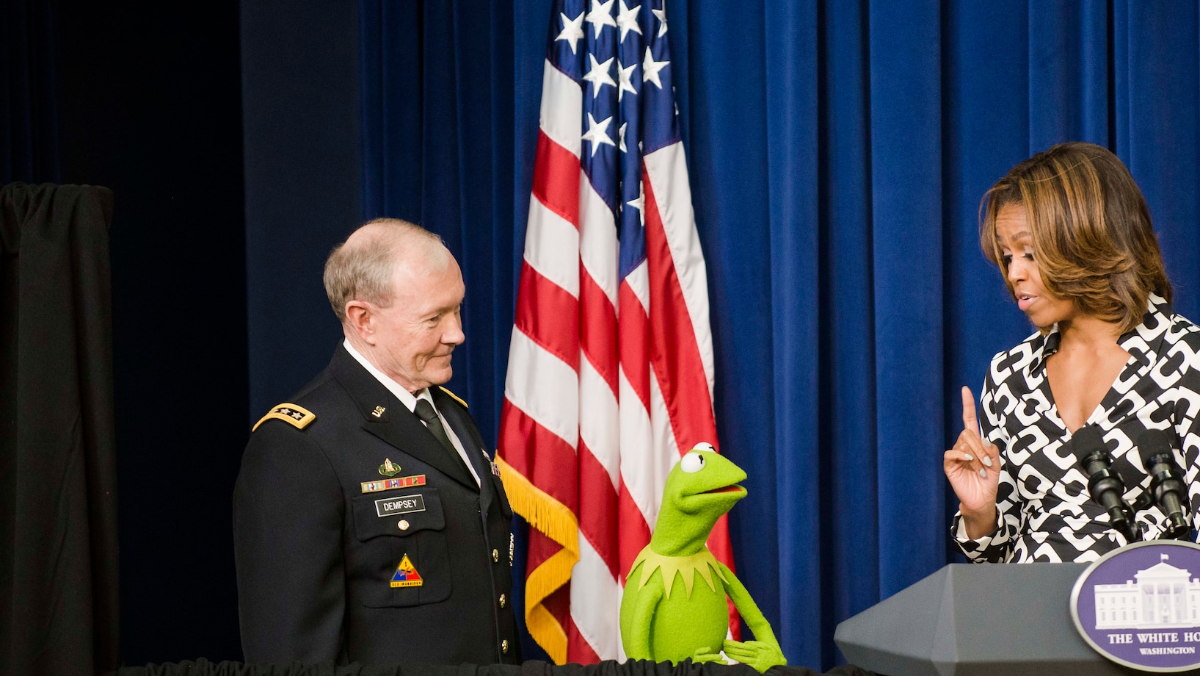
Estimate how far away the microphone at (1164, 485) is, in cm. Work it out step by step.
Edge pixels: (1150, 429), (1183, 540)
True size across the line of sight ≈ 16.0 cm
Size in pixels = sqrt((1183 - 1150)^2 + (540 - 429)^2) = 116 px
Focal length ≈ 3920 px
Depth = focal length * true size / size in pixels = 3920 * 16.0 / 116 = 540.7 cm
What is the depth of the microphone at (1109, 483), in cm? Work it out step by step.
Edge pixels: (1078, 428), (1131, 542)
True size across the line of sight ≈ 17.2 cm
Size in pixels = sqrt((1131 - 1078)^2 + (542 - 428)^2) = 126 px
Depth = focal length * true size / size in pixels = 3920 * 17.2 / 126 = 535.1 cm
